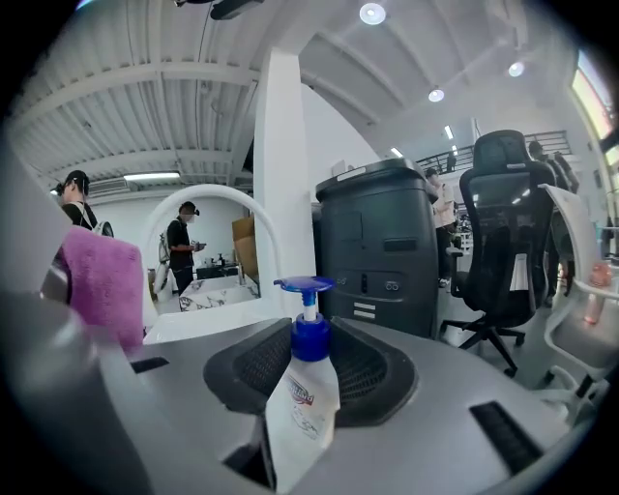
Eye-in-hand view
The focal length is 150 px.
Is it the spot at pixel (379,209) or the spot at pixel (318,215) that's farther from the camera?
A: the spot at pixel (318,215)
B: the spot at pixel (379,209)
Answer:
A
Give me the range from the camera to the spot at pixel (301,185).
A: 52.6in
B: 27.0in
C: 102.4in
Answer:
B
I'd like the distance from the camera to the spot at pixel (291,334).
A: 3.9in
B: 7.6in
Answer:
A
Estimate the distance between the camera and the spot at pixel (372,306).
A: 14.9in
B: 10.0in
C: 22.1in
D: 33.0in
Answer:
C
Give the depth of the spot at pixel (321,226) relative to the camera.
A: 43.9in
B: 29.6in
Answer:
B
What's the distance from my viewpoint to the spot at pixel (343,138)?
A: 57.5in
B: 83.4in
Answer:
B
